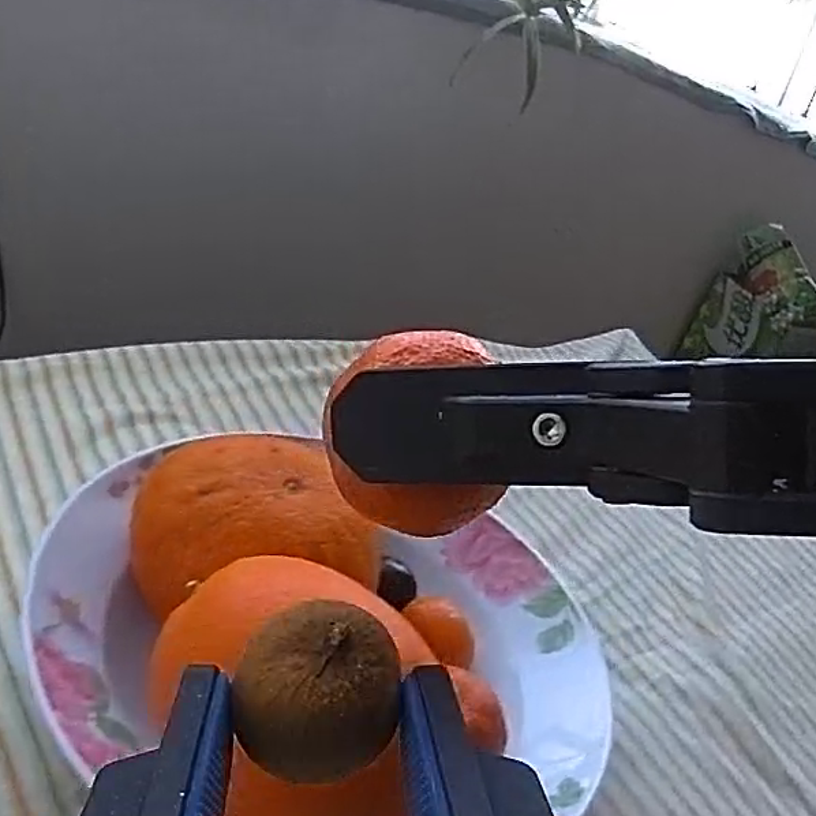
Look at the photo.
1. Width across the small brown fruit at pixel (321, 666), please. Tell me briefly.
The small brown fruit at pixel (321, 666) is roughly 0.9 in across.
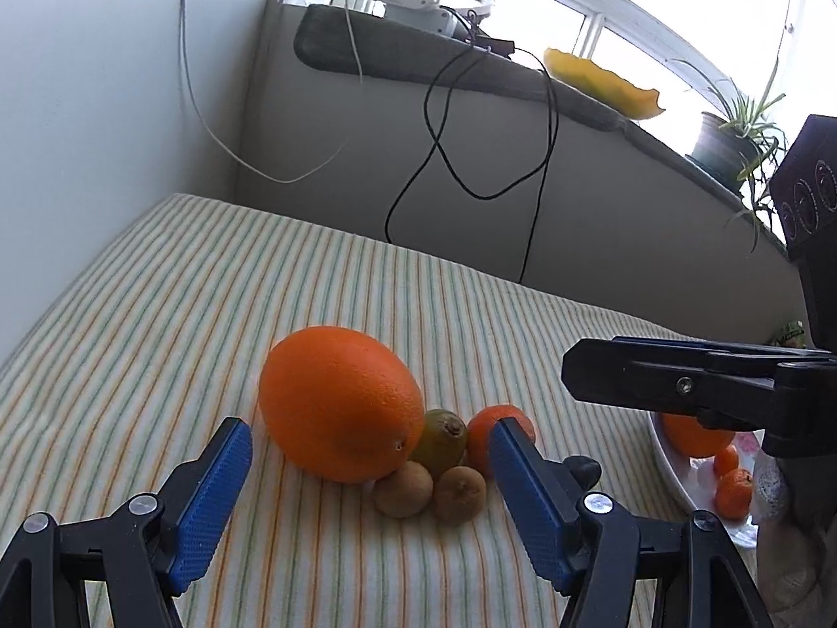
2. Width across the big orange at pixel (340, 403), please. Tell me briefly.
The big orange at pixel (340, 403) is roughly 2.7 in across.
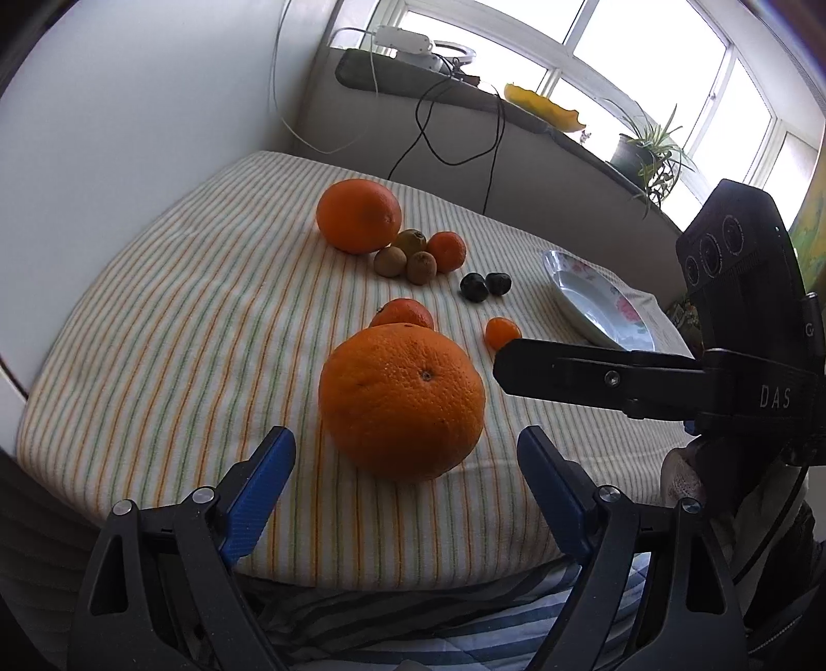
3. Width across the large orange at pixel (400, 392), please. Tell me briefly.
The large orange at pixel (400, 392) is roughly 2.6 in across.
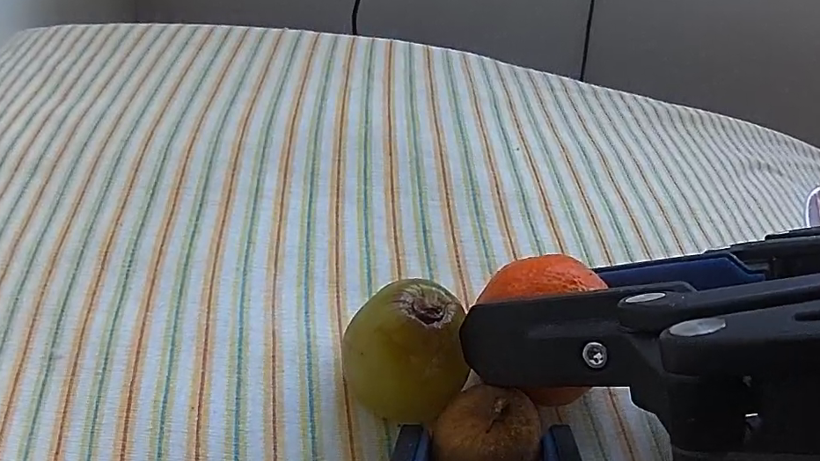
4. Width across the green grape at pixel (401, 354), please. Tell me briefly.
The green grape at pixel (401, 354) is roughly 1.1 in across.
